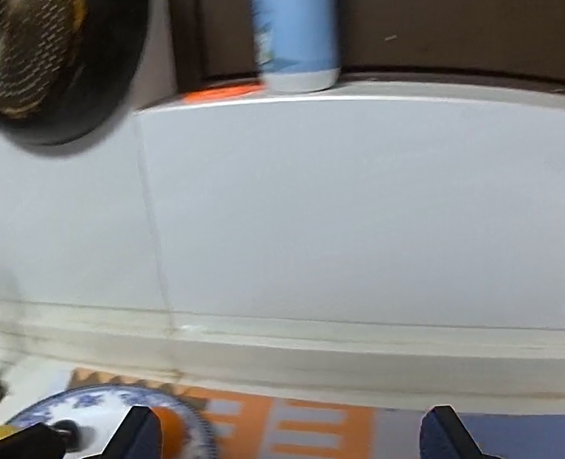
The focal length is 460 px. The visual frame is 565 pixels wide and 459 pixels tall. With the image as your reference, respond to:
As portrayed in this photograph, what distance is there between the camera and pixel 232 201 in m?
0.358

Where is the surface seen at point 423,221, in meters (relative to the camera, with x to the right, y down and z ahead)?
(0.105, -0.007, 0.330)

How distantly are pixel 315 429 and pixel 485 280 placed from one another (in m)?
0.181

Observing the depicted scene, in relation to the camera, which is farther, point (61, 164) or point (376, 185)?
point (61, 164)

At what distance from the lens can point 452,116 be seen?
0.975 ft

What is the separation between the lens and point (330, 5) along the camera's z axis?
0.310 metres

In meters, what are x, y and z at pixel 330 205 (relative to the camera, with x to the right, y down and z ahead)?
(0.036, -0.018, 0.342)

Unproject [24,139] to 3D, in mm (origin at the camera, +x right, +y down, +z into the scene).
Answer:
(-230, -88, 358)

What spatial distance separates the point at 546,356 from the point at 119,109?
41.2 centimetres

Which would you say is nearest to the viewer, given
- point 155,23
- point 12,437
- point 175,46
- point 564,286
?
point 12,437

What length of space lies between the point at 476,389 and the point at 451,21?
31.4cm

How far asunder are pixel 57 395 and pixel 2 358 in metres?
0.150

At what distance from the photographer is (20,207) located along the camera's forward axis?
0.410 m

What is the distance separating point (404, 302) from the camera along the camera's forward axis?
35.9 centimetres

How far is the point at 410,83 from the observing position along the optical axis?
34.8cm

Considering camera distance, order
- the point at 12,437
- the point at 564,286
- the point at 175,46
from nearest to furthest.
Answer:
the point at 12,437
the point at 564,286
the point at 175,46

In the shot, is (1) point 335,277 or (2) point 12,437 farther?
(1) point 335,277

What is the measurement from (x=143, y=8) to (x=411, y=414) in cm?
38.2

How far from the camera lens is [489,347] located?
34.7 cm

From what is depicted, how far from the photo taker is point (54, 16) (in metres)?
0.282

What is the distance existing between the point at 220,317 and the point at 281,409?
0.099 m

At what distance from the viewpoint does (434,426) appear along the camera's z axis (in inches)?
4.02

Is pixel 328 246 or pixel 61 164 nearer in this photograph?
pixel 328 246
